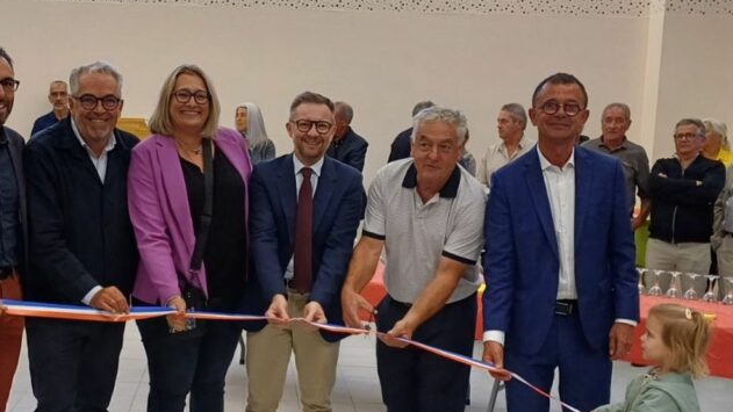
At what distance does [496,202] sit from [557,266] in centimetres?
33

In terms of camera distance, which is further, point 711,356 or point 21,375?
point 21,375

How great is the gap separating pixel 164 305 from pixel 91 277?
0.31 metres

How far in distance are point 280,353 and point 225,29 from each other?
23.1 feet

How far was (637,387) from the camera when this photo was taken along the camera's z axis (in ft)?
10.2

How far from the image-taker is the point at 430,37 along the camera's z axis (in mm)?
10256

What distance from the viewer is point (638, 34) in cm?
1053

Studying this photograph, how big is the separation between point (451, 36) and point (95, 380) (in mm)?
7669

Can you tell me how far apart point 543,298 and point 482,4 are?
7.43 meters

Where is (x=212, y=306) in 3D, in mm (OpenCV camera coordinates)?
(-606, 396, 3433)

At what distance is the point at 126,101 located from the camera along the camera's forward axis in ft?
33.5

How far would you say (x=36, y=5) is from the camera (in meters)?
9.57

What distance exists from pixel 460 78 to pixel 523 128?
3.51m

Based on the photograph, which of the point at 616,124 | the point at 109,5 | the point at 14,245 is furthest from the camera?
the point at 109,5

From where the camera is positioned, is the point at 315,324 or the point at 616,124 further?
the point at 616,124

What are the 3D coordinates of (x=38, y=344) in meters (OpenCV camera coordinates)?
(-1.18, 0.50, 3.08)

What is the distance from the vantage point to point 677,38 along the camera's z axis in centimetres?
1019

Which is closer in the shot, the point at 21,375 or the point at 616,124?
the point at 21,375

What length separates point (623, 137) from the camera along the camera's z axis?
696 cm

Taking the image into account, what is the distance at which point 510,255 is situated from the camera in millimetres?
3406

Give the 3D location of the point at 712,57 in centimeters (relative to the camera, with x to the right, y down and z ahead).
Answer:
(372, -161, 1026)

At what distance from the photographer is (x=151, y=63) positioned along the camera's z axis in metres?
9.87

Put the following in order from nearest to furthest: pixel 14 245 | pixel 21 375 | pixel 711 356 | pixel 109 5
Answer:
pixel 14 245, pixel 711 356, pixel 21 375, pixel 109 5
